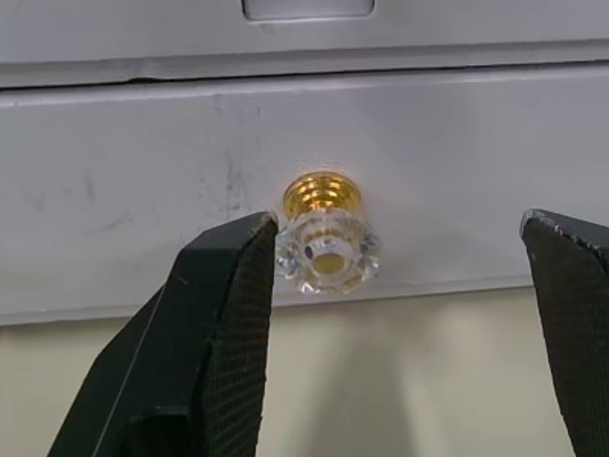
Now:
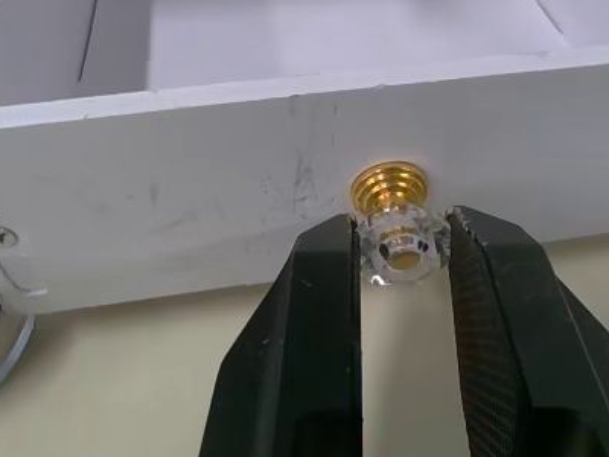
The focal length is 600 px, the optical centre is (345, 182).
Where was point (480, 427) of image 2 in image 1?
on the gripper
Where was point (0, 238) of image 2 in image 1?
on the gripper
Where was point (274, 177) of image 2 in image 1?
moved
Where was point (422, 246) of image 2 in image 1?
moved
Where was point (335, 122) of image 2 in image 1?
moved
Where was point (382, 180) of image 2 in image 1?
moved
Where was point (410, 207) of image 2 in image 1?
moved
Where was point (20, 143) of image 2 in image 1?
moved
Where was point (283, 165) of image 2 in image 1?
moved
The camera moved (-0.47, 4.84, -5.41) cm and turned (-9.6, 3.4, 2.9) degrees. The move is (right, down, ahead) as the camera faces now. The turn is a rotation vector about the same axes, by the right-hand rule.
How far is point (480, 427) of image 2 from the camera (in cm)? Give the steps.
In image 1: it moves with the camera, so can't triangulate
Depth by eye ~ 7.0 cm
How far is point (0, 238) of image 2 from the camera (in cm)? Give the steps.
In image 1: it moves with the camera, so can't triangulate
Depth by eye ~ 9.6 cm
